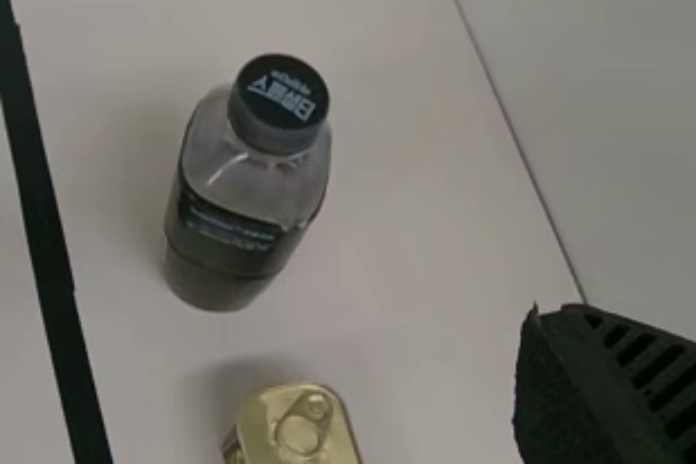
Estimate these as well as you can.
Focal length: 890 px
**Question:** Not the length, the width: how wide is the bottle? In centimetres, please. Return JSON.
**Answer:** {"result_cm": 6.3}

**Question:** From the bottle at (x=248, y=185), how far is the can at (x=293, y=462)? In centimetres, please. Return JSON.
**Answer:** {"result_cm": 13.4}

